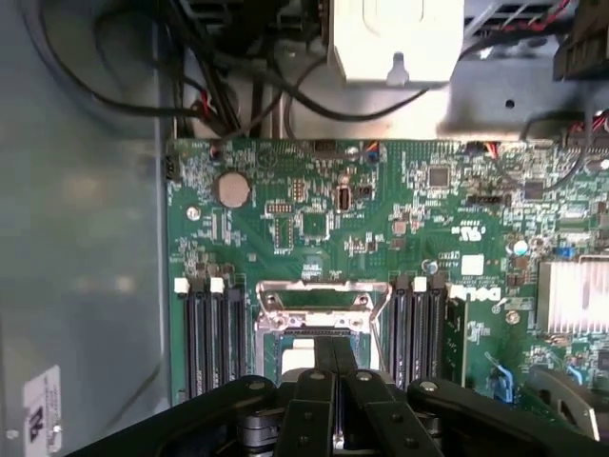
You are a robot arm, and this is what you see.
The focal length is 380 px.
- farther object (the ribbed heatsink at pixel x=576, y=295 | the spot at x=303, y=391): the ribbed heatsink at pixel x=576, y=295
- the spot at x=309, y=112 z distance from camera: 9.2 inches
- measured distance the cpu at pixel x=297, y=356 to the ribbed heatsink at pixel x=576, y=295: 6.6 inches
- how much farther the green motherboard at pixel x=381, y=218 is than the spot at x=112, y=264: 2.3 inches
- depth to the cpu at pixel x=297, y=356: 8.8 inches
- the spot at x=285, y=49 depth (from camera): 9.1 inches
